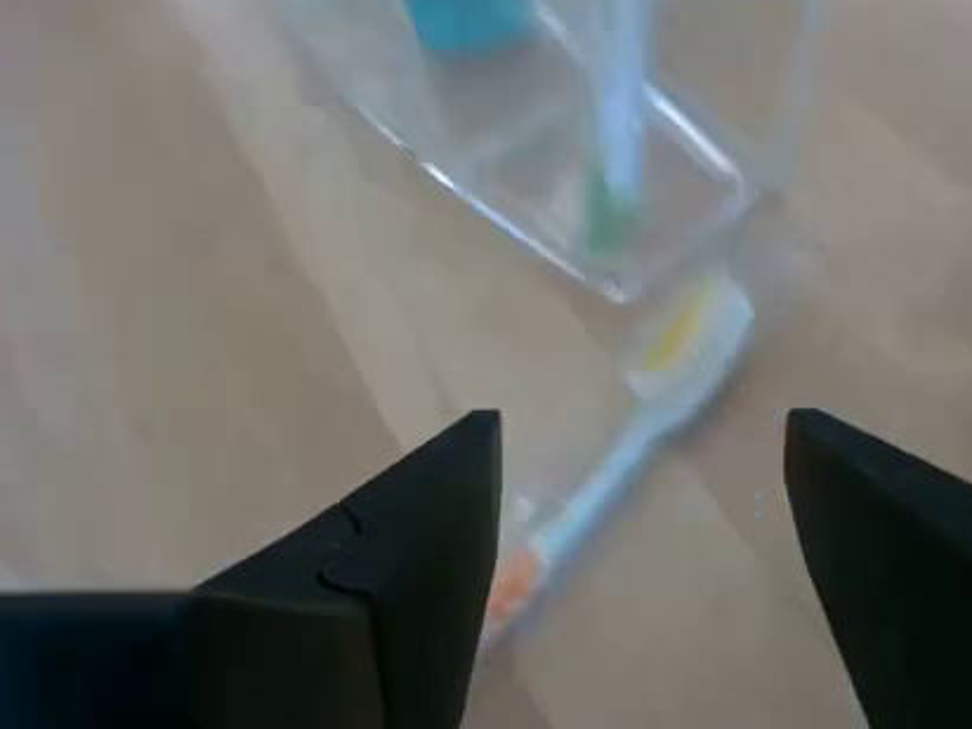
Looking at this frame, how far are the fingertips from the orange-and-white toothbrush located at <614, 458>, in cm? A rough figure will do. 4
